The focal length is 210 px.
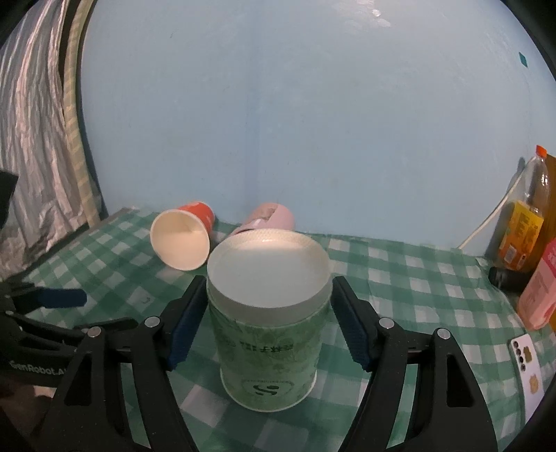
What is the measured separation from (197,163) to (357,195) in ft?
0.96

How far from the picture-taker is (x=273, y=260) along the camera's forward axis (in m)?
0.10

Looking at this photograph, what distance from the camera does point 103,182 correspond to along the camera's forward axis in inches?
18.97

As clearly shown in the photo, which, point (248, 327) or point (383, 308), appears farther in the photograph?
point (383, 308)

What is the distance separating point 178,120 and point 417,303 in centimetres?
49.5

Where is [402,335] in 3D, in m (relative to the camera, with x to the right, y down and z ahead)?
(0.051, 0.042, 0.064)

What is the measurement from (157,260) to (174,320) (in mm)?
262

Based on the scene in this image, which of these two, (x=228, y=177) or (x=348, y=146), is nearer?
(x=348, y=146)

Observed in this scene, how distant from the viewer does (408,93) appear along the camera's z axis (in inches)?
9.00

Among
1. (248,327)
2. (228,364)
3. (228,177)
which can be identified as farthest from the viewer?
(228,177)

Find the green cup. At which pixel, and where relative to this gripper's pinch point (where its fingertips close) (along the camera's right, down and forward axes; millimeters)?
(269, 334), offset (-1, 8, -49)

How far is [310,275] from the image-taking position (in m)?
0.09

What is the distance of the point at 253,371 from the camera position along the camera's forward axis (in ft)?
0.31

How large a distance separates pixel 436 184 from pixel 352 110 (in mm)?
187

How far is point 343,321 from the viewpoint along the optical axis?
88 millimetres

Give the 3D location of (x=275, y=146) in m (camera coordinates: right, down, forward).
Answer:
(0.009, -0.129, 0.329)

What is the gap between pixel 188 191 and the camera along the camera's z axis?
1.350 feet

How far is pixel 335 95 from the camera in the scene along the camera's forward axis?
267 mm
